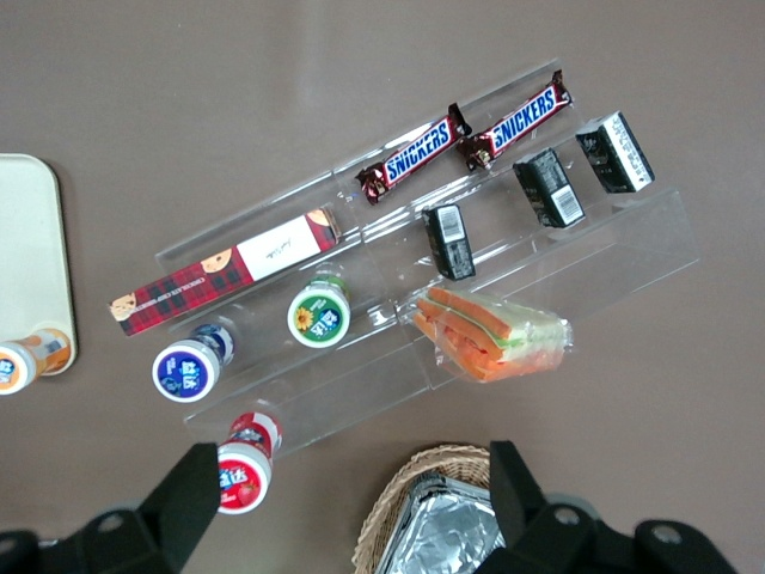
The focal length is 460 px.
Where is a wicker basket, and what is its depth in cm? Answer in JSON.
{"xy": [460, 526], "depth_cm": 57.6}
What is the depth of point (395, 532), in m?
0.565
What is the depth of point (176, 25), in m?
0.521
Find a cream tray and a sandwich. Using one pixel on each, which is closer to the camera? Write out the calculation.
Cream tray: at (30, 239), depth ≈ 55.0 cm
Sandwich: at (491, 331), depth ≈ 33.6 cm
Depths: 33.6 < 55.0
Closer: sandwich
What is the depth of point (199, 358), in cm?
41.0
